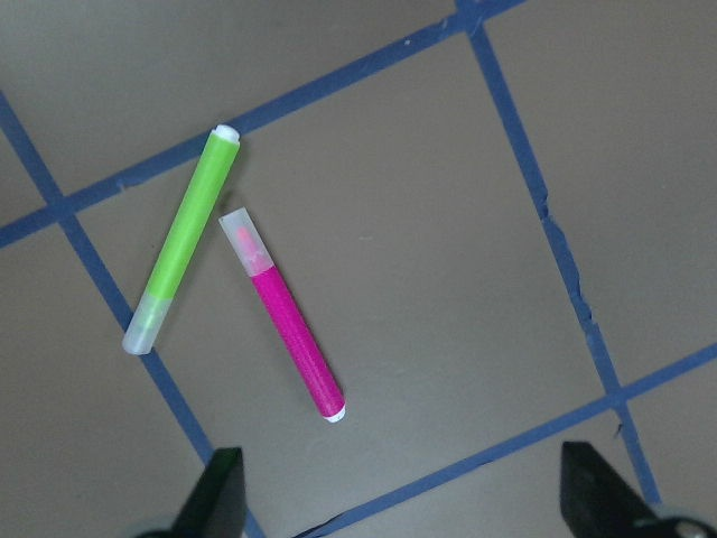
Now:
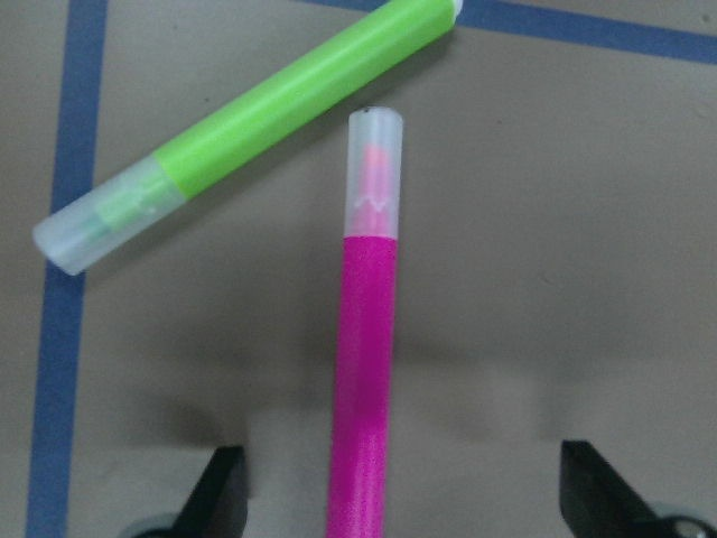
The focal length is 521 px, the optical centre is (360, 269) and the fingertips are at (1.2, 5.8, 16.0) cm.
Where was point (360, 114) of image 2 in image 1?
[222, 218]
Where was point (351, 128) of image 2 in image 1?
[222, 226]
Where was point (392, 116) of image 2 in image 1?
[237, 211]
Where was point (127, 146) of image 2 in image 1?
[133, 287]
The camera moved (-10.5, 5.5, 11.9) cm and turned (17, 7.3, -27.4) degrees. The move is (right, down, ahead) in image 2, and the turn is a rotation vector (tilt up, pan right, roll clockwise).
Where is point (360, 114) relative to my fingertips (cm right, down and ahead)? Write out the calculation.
In image 1: (222, 218)
Lens distortion: small
Without the rotation = (222, 218) rotated by (-17, -7.3, 27.4) degrees = (155, 292)
Parallax in x = 155 - 360 = -205 px
Pixels from centre = 155 - 360 = -205 px
Depth = (focal length · move right - pixels from centre · move ahead) / parallax = (521 · (-10.5) - (-205) · 11.9) / (-205) = (-5470.5 - (-2439.5)) / (-205) = -3031 / (-205) = 14.8 cm
Right of the camera = (x - centre x) · depth / focal length = (360 - 360) · 14.8 / 521 = 0.0 cm
Down from the camera = (y - centre y) · depth / focal length = (114 - 269) · 14.8 / 521 = -4.4 cm
Offset = (right, down, depth) - fingertips = (0.0, -4.4, 14.8) - (1.2, 5.8, 16.0) = (-1.2, -10.2, -1.2) cm
Between the fingers? no
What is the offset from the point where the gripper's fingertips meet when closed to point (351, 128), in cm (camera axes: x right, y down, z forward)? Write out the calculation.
In image 1: (222, 226)
Lens distortion: small
Without the rotation = (222, 226) rotated by (-17, -7.3, 27.4) degrees = (150, 300)
Parallax in x = 150 - 351 = -201 px
Pixels from centre = 150 - 360 = -210 px
Depth = (focal length · move right - pixels from centre · move ahead) / parallax = (521 · (-10.5) - (-210) · 11.9) / (-201) = (-5470.5 - (-2499)) / (-201) = -2971.5 / (-201) = 14.8 cm
Right of the camera = (x - centre x) · depth / focal length = (351 - 360) · 14.8 / 521 = -0.3 cm
Down from the camera = (y - centre y) · depth / focal length = (128 - 269) · 14.8 / 521 = -4.0 cm
Offset = (right, down, depth) - fingertips = (-0.3, -4.0, 14.8) - (1.2, 5.8, 16.0) = (-1.5, -9.8, -1.2) cm
Between the fingers? no
